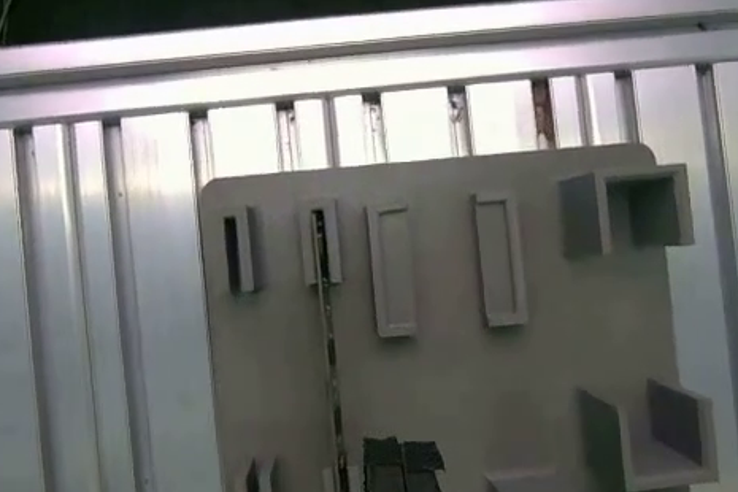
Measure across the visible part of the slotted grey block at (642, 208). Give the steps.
Physical span: about 5.0 cm
Opposite edges: (562, 216), (688, 204)
Span in the image = sqrt((688 - 562)^2 + (216 - 204)^2) = 127 px
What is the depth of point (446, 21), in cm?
29.1
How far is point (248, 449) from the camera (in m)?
0.276
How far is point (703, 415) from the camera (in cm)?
24.5
